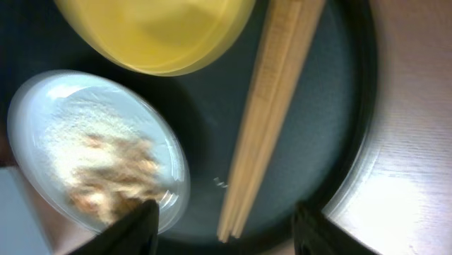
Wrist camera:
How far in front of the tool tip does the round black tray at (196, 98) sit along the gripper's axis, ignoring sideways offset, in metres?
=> Still 0.125 metres.
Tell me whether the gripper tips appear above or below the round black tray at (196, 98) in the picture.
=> In the picture, the gripper tips are below the round black tray at (196, 98).
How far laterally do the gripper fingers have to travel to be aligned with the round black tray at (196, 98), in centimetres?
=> That's 2.5 centimetres to the left.
